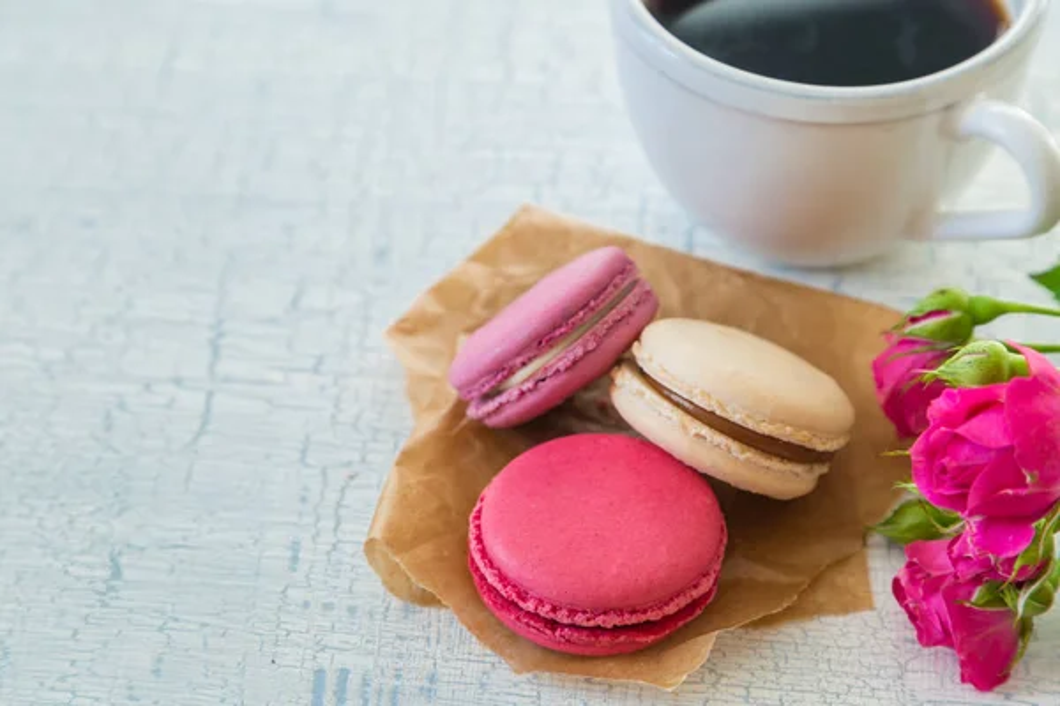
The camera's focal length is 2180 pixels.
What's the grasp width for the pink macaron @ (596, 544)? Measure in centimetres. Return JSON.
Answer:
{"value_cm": 4.4}
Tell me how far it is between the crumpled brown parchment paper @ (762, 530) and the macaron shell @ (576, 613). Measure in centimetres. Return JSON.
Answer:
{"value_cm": 4.6}
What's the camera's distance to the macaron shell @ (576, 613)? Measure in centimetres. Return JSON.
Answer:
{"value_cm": 37.2}
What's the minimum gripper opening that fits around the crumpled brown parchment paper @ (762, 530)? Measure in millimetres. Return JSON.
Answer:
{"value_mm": 91}
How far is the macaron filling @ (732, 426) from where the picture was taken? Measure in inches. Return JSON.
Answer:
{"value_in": 15.2}
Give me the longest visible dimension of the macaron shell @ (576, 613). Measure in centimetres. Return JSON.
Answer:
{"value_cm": 4.1}
